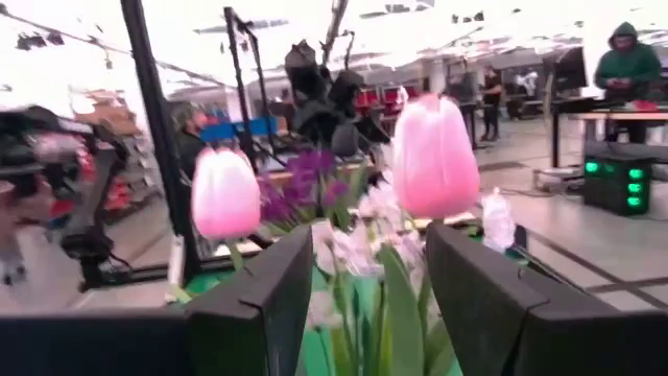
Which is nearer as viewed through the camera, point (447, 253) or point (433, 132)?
point (447, 253)

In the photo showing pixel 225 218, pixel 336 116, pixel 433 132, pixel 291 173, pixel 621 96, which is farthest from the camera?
pixel 621 96

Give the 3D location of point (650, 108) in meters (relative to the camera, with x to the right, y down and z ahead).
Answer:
(2.659, -0.648, 2.808)

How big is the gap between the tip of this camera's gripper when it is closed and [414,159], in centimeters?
4.0

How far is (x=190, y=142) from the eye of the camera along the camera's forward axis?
7.846 feet

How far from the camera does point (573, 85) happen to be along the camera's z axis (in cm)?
335.9

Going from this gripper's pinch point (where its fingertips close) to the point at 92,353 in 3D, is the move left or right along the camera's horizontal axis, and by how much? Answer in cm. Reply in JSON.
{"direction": "left", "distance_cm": 3.5}

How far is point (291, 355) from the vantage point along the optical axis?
3.18 inches

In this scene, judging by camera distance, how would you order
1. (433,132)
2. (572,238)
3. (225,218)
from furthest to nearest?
1. (572,238)
2. (225,218)
3. (433,132)

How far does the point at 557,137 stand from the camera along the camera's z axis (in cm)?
391.7

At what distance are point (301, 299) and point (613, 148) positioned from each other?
12.768 feet

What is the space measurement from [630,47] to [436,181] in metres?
4.143

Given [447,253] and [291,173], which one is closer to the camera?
[447,253]

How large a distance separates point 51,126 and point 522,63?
590.8 cm

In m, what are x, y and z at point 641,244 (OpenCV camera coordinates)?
(2.143, 0.412, 2.330)

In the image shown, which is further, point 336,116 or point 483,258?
point 336,116

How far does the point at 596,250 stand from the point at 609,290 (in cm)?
55.1

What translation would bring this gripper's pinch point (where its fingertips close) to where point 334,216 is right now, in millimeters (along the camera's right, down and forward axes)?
(-9, 20, 318)

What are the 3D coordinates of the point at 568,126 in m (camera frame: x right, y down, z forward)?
(2.826, -0.706, 4.029)

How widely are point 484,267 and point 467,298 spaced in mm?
11

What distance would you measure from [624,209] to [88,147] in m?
3.657

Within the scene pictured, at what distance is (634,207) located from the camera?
280.5cm

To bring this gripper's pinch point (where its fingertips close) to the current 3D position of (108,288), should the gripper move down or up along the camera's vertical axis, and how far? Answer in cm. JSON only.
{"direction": "down", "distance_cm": 23.4}

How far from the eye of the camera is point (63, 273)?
3.304 meters

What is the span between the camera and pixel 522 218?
3055mm

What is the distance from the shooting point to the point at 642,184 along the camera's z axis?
2.757 m

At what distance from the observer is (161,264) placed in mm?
901
